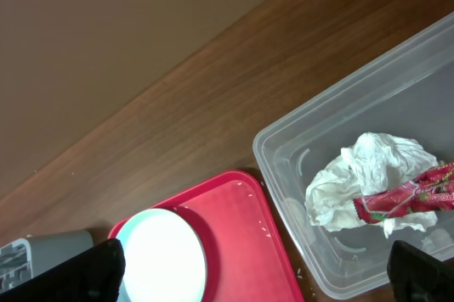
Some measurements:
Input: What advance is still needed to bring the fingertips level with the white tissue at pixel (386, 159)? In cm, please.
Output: It's 21.5 cm.
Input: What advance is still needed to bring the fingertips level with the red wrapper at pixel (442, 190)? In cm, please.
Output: It's 17.9 cm.
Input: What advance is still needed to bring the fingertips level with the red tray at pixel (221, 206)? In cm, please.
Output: It's 27.3 cm.
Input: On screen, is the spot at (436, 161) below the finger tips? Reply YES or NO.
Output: NO.
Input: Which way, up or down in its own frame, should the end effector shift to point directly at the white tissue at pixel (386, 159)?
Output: Go down.
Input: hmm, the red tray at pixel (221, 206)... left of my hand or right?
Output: Looks like left.
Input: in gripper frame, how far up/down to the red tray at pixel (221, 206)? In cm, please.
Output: The TCP, moving up or down in gripper coordinates to center on the red tray at pixel (221, 206), needs to go 17.7 cm down.
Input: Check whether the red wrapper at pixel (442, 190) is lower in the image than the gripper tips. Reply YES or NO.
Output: NO.
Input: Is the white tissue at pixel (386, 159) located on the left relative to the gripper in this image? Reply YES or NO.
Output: NO
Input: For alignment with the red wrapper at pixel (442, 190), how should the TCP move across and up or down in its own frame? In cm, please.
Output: Go 19.9 cm to the right and 8.8 cm down.
